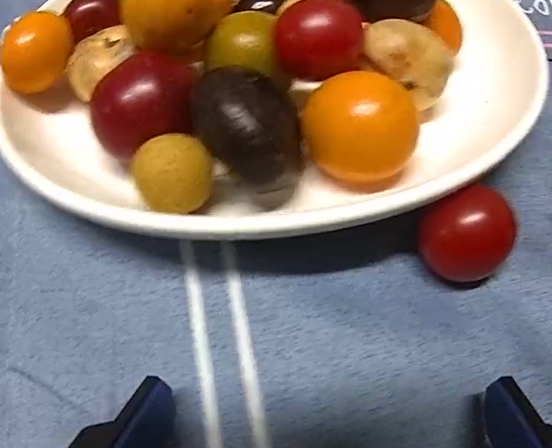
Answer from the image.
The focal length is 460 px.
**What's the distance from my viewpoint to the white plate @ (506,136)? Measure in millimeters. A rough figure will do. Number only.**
134

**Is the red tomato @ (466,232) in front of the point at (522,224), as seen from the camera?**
Yes.

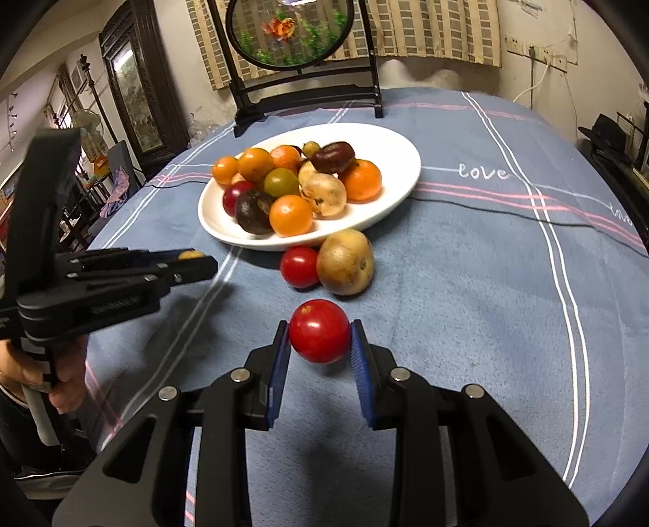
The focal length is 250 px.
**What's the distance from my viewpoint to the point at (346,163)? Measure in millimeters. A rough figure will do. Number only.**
208

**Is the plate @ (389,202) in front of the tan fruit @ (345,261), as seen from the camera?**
No.

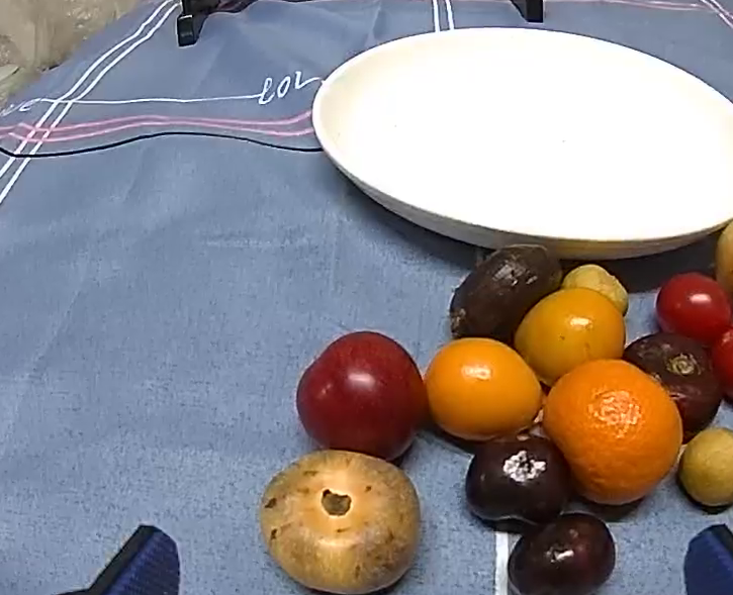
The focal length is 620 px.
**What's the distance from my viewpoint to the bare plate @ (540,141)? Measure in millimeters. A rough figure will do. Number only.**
349

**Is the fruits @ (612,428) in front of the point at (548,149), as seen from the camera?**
Yes.

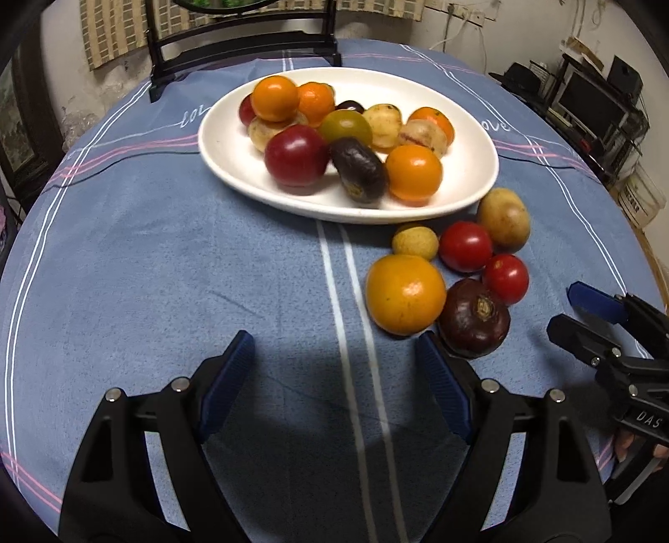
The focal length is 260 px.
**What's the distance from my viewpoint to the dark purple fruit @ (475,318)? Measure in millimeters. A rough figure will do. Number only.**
109

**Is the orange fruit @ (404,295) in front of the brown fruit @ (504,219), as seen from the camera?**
Yes.

